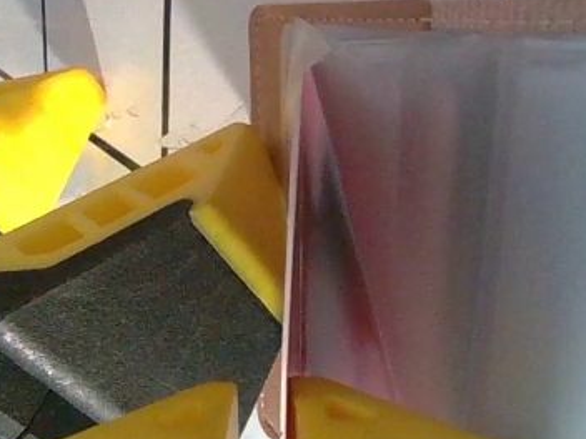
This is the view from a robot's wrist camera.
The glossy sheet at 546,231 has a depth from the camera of 9 cm.
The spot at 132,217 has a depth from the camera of 11 cm.
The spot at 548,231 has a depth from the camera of 9 cm.
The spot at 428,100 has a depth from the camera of 11 cm.
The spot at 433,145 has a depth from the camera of 11 cm.
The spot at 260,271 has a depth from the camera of 12 cm.
